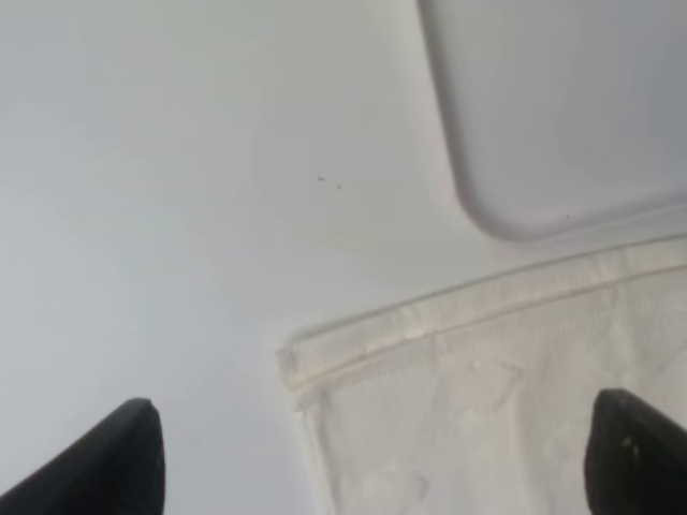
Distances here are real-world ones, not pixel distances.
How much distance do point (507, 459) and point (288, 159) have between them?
0.584ft

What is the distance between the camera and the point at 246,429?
307 millimetres

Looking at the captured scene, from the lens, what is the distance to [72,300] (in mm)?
291

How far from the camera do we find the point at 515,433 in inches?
12.48

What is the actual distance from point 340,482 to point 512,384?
0.094 meters

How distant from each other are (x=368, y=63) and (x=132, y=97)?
0.337 feet

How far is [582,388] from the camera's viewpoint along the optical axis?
0.317 m

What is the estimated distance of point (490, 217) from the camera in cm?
30.3

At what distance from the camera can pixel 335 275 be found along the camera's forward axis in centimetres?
30.1

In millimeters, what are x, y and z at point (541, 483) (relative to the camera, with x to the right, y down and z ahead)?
(97, 112, 321)

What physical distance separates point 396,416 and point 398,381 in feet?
0.057

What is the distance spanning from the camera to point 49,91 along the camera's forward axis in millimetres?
278

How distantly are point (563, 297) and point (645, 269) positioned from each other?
42 mm

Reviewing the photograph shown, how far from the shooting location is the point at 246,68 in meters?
0.284

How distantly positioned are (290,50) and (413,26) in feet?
0.180

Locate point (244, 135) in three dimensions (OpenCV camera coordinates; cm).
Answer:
(-4.4, -5.2, 28.8)

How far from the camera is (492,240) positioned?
1.002ft

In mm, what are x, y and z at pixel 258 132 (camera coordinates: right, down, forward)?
(-38, -54, 288)
